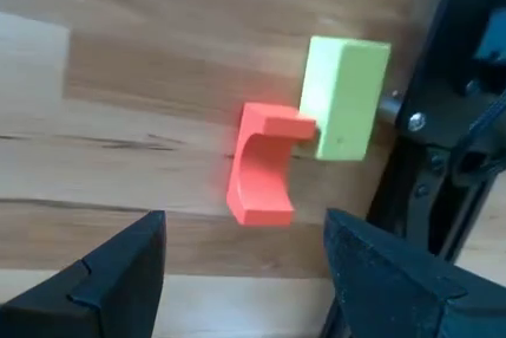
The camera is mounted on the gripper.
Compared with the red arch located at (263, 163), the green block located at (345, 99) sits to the right in the photo.
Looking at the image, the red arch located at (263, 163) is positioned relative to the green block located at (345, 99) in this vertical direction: down.
